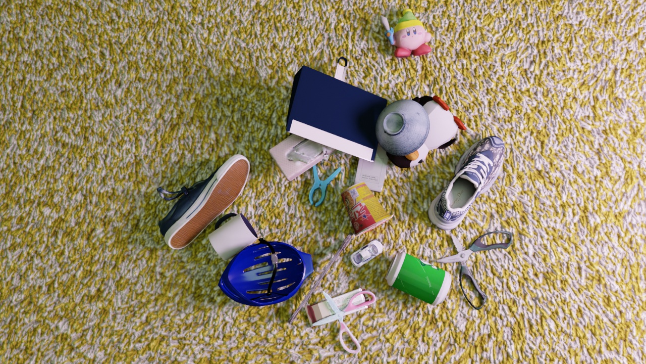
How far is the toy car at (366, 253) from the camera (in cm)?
116.0
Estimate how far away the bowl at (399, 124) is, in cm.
108.7
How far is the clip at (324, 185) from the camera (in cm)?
119.9
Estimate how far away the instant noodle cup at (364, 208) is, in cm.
114.3
